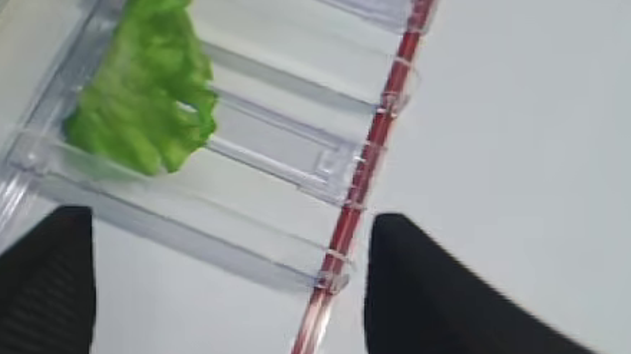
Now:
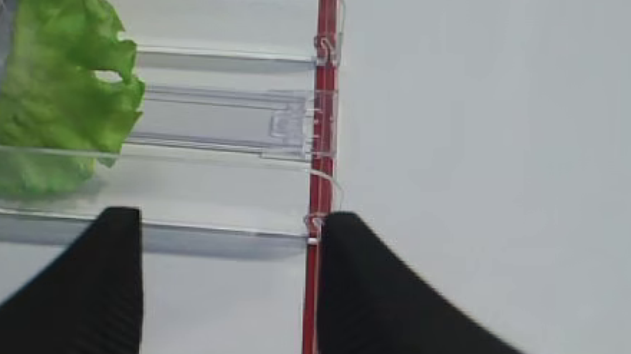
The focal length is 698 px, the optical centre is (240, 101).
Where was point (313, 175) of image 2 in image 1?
[339, 222]
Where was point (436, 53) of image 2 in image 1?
[492, 133]
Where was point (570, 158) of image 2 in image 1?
[572, 277]
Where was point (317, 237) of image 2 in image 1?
[325, 283]
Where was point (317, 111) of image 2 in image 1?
[362, 161]
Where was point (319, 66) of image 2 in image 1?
[378, 113]
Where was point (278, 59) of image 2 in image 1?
[345, 95]
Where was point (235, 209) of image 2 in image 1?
[264, 234]
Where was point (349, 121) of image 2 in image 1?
[389, 179]
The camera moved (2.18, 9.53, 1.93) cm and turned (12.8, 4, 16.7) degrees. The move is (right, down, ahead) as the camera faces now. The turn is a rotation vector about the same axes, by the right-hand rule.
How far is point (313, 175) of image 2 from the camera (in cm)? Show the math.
In image 1: (339, 222)
Lens distortion: small
With the camera's turn undone = (339, 222) rotated by (-12.8, -4, -16.7) degrees = (350, 358)
Parallax in y = 358 - 175 = 183 px
Pixels from centre = 358 - 101 = 257 px
Depth = (focal length * move down - pixels from centre * move ahead) / parallax = (698 * 9.53 - 257 * 1.93) / 183 = (6651.94 - 496.01) / 183 = 6155.93 / 183 = 33.6 cm
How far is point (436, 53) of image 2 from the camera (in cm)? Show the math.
In image 1: (492, 133)
Lens distortion: small
With the camera's turn undone = (492, 133) rotated by (-12.8, -4, -16.7) degrees = (465, 220)
Parallax in y = 220 - 53 = 167 px
Pixels from centre = 220 - 101 = 119 px
Depth = (focal length * move down - pixels from centre * move ahead) / parallax = (698 * 9.53 - 119 * 1.93) / 167 = (6651.94 - 229.67) / 167 = 6422.27 / 167 = 38.5 cm
